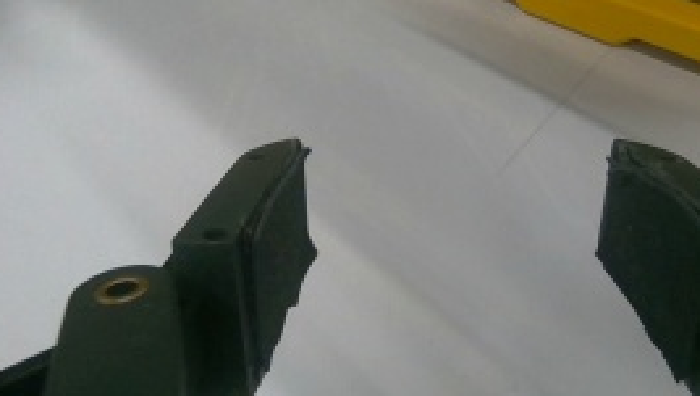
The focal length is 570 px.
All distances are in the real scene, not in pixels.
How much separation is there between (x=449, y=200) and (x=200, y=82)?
0.457 ft

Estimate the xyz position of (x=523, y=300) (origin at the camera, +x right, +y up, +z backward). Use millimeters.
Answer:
(57, -33, -183)

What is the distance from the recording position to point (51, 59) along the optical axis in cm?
31.2

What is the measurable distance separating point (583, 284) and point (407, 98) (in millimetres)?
110

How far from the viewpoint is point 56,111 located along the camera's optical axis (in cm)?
28.5

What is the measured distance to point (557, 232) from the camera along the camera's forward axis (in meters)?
0.195

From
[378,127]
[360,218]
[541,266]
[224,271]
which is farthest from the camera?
[378,127]

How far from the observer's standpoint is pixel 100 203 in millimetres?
243

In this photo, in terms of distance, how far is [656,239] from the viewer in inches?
3.32

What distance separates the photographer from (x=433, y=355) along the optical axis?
0.179 meters

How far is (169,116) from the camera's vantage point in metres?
0.268

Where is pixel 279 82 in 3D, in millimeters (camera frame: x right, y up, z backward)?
(-32, 54, -269)

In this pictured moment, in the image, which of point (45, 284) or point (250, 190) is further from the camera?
point (45, 284)

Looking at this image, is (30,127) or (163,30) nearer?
(30,127)

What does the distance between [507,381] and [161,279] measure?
0.416 feet

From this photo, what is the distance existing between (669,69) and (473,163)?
98 millimetres

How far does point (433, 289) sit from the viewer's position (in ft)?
0.629

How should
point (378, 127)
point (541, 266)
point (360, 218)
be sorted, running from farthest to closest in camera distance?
point (378, 127) > point (360, 218) > point (541, 266)

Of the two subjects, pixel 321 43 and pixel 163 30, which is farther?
pixel 163 30

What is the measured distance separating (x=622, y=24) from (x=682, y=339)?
0.190 meters

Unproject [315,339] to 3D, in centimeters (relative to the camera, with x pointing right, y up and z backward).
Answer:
(-1.0, -4.6, -19.0)

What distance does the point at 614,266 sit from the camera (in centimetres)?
10.1

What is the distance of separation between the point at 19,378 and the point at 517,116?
20.0cm
